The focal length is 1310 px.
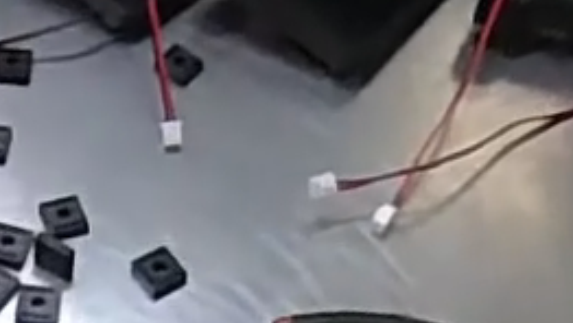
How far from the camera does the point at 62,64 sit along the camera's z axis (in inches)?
17.69

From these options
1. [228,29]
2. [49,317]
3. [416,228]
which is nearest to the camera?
[49,317]

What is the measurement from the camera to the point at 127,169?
42.6cm

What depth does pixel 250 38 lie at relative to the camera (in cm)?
47.9

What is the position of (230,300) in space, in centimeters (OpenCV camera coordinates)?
(-1.7, 4.3, 40.2)

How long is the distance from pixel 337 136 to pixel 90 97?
0.286ft

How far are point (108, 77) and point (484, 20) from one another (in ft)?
0.447

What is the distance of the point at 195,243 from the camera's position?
0.412 metres

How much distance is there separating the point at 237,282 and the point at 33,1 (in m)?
0.136

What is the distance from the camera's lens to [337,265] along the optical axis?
1.380ft

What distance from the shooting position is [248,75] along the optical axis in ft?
1.548

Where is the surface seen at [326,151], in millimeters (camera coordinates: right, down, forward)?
(14, -3, 455)

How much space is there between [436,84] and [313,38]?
48 mm

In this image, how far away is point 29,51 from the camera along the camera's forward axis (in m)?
0.450

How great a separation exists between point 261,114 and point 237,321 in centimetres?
9.2

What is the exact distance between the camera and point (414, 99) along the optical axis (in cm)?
48.3

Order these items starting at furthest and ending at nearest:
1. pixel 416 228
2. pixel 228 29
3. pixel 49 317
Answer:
pixel 228 29, pixel 416 228, pixel 49 317

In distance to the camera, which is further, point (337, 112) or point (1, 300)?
point (337, 112)

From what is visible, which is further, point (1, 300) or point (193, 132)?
point (193, 132)

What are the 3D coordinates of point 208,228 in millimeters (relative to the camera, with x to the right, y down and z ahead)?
(-25, 21, 418)

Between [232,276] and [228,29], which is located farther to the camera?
[228,29]

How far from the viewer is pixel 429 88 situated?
1.598ft

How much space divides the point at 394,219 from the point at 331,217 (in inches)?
0.81
